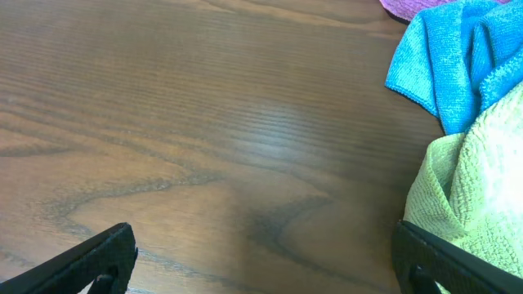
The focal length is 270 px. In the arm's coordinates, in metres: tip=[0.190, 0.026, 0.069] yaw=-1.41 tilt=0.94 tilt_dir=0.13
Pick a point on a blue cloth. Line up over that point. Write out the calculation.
Blue cloth: pixel (458, 56)
Where the gripper would land: (254, 264)
Gap right in the image: about 0.150 m
Gap up in the image: about 0.141 m
Image right, in the arm's axes = (cos(yaw), sin(yaw)) = (cos(-1.41), sin(-1.41)) = (0.160, -0.987)
Image up, in the arm's axes = (-sin(yaw), cos(yaw)) = (0.987, 0.160)
Move = gap right * image right + gap up * image up = 0.150 * (0.160, -0.987) + 0.141 * (0.987, 0.160) = (0.163, -0.125) m
New position = tip + move = (0.190, 0.026) + (0.163, -0.125) = (0.353, -0.099) m
Length of the move = sqrt(0.163^2 + (-0.125)^2) = 0.205 m
Lined up before the move (within 0.02 m)? 0.205 >= 0.02, so no
